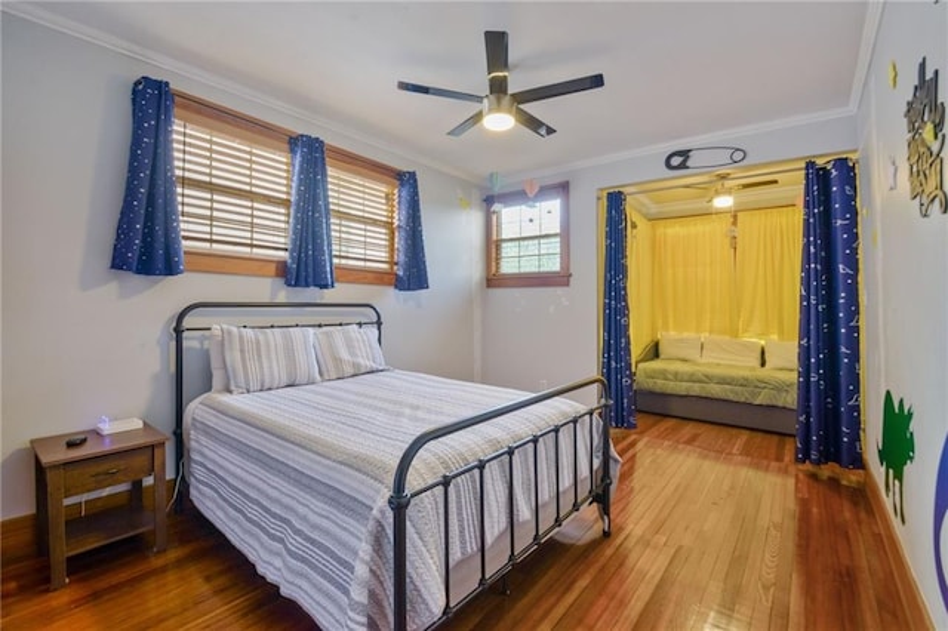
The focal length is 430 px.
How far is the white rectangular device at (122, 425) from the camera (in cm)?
220.7
